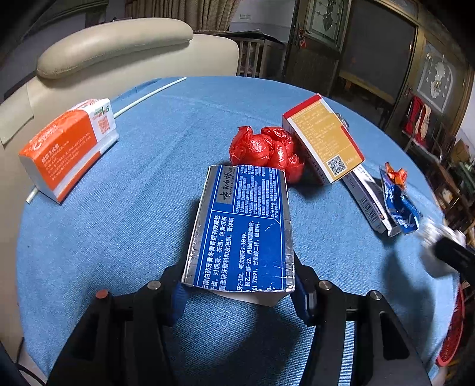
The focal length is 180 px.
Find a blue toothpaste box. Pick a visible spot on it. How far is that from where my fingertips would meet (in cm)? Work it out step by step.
Where the fingertips would meet: pixel (236, 251), depth ≈ 13.1 cm
Blue toothpaste box: pixel (243, 228), depth ≈ 10.1 cm
Forward = object depth - fingertip depth = 10.1 - 13.1 = -3.0 cm
Right of the fingertips ≈ 0.4 cm
Down from the fingertips ≈ -2.1 cm
Straight-line distance = sqrt(forward^2 + right^2 + down^2) = sqrt((-3.0)^2 + 0.4^2 + (-2.1)^2) = 3.7 cm
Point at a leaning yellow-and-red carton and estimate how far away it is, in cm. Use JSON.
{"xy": [325, 139], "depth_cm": 14.8}
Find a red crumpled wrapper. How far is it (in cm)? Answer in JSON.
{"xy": [267, 151], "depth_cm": 15.3}
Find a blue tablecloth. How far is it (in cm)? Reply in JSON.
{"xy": [118, 237], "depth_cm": 13.1}
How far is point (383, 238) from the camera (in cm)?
15.5
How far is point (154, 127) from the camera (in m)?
0.252
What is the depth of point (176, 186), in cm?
17.5
